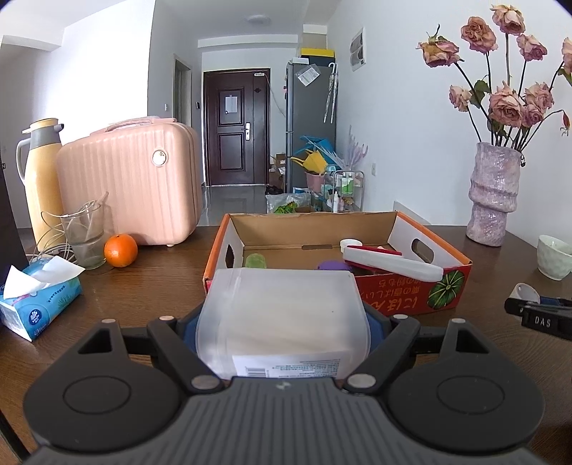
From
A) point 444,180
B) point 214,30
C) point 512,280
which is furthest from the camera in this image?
point 214,30

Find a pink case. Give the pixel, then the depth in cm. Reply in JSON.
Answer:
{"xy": [132, 182], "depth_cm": 42.3}

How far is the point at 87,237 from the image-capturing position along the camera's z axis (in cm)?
38.7

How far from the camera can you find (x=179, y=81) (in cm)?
321.2

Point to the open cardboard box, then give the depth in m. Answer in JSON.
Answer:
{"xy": [411, 286], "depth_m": 0.281}

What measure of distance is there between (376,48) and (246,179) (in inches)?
138.44

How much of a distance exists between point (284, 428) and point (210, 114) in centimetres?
492.2

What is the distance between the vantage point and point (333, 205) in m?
2.08

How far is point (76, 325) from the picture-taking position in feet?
0.85

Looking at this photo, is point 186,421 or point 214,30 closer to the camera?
point 186,421

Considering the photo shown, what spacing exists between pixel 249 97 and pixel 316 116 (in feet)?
6.57

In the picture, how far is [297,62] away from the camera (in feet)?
8.32

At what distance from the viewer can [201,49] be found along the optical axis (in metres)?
3.60

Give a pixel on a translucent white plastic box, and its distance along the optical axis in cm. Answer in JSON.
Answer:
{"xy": [282, 315], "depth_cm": 11.1}

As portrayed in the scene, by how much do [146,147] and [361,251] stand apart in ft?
1.28

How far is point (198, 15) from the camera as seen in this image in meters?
2.53

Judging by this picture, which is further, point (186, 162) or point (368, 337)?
point (186, 162)

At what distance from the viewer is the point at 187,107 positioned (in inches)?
139.40

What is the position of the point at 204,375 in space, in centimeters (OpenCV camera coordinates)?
(-2.1, 3.6, 6.1)

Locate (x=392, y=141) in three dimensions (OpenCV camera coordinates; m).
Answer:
(0.674, -0.605, 1.502)
